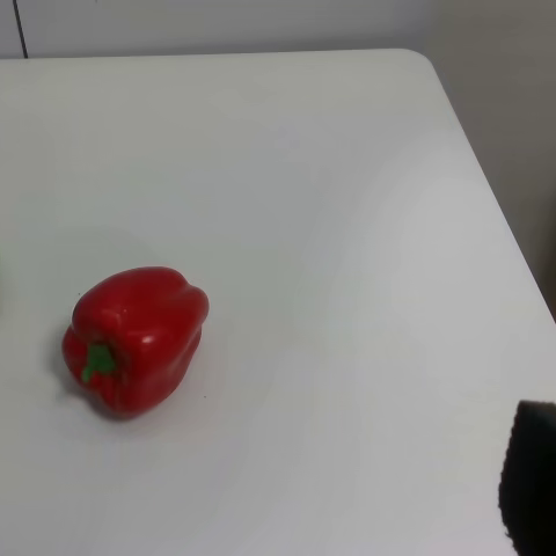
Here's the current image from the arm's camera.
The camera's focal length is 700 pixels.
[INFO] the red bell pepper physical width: 7 cm
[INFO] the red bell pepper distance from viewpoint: 37 cm
